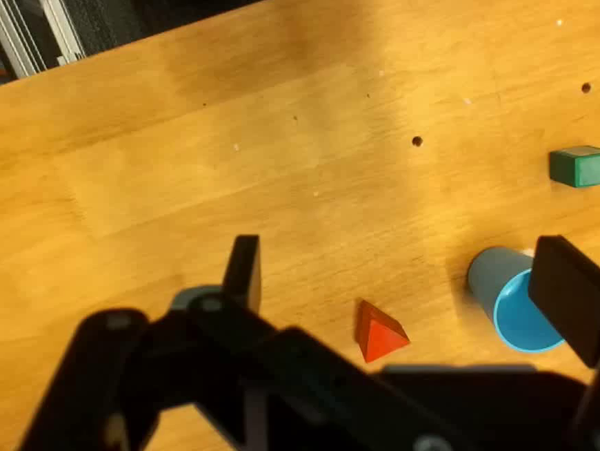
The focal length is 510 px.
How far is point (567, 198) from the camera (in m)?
0.487
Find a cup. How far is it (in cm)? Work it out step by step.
Pixel: (498, 273)
Edges: (491, 248), (531, 352)
Size in the image = √((531 - 491)² + (352 - 248)²) = 111 px
Actual size ≈ 10.1 cm
Distance = focal length · actual size / size in the image = 510 · 10.1 / 111 = 46.4 cm
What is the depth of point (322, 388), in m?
0.082
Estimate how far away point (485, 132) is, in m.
0.468
